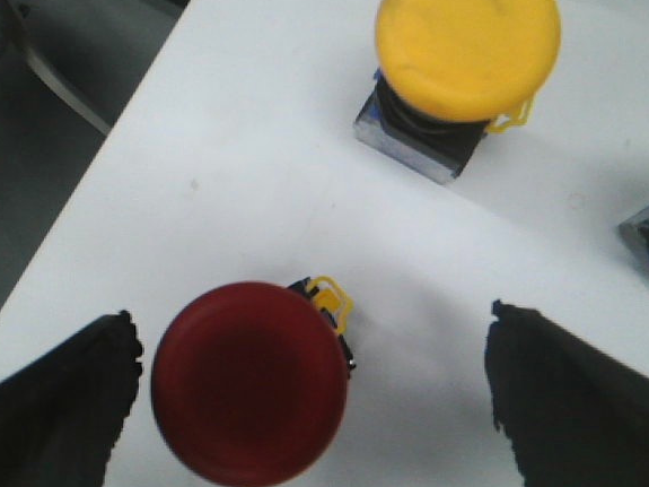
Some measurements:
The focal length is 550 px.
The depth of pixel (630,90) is 185 mm.
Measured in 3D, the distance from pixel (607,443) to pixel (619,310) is 116 mm.
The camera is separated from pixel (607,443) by 77 mm.
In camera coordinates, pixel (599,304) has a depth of 179 mm.
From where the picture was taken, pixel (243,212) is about 185 mm away.
